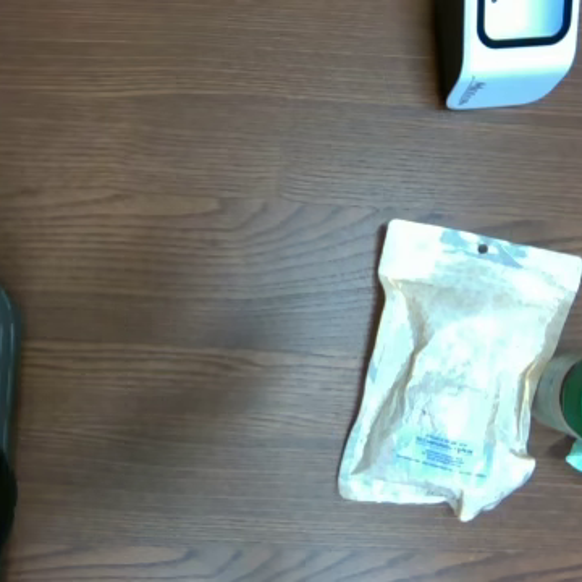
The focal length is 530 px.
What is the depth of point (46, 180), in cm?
42.4
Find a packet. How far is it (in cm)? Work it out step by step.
Position in the image: (479, 290)
Edge pixels: (434, 502), (487, 237)
Apparent size = √((487 - 434)² + (502 - 237)²) = 270 px
Real size ≈ 21.8 cm
Distance = focal length · real size / apparent size = 530 · 21.8 / 270 = 42.8 cm
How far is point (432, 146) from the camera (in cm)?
44.6
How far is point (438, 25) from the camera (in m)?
0.441
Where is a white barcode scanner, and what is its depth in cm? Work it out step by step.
Position in the image: (508, 39)
Edge pixels: (440, 54), (573, 54)
Apparent size = 573 - 440 = 133 px
Real size ≈ 9.8 cm
Distance = focal length · real size / apparent size = 530 · 9.8 / 133 = 39.1 cm
